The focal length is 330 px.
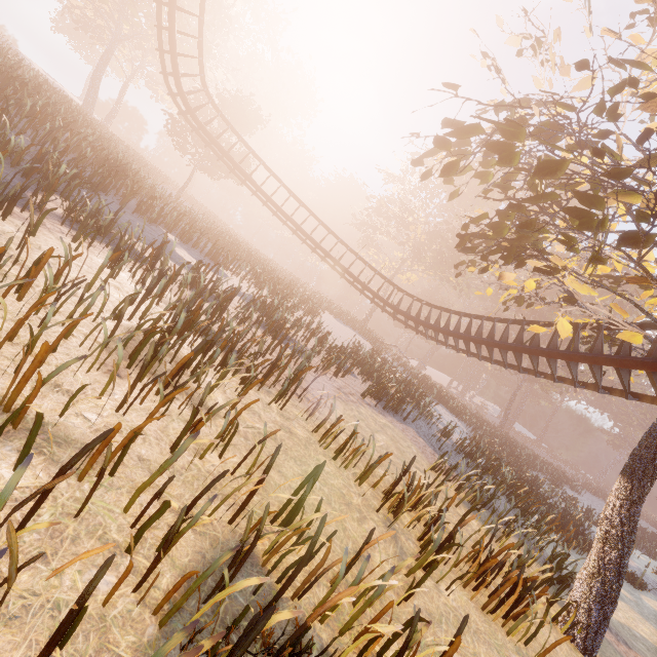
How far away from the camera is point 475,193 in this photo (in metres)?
39.7

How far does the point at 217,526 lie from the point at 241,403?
305cm

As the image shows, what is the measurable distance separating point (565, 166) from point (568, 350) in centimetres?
766

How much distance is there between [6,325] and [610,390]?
15.0 m

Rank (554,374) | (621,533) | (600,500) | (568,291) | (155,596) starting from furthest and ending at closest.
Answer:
1. (600,500)
2. (554,374)
3. (568,291)
4. (621,533)
5. (155,596)

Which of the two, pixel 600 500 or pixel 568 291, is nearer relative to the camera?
pixel 568 291

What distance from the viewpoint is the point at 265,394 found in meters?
8.07

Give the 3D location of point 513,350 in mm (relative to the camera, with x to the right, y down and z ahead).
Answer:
(7800, 929, 13828)

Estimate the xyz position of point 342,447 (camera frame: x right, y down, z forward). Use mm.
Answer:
(331, 2835, 7855)

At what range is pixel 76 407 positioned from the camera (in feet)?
13.7

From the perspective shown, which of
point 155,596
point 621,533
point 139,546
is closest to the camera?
point 155,596

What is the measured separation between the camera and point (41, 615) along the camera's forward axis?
244 cm

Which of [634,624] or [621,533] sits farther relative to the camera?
[634,624]

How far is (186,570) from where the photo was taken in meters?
3.38

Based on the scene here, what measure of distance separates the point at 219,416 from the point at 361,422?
20.1 feet

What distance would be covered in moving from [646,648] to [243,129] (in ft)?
133

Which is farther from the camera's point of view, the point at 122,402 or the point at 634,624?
the point at 634,624

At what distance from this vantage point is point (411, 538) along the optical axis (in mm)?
6906

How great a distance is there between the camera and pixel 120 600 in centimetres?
282

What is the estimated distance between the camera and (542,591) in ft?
21.5

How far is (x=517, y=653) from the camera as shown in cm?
594

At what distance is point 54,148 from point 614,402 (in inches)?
3184

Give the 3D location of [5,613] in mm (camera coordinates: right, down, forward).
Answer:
(-2290, 2021, 2330)
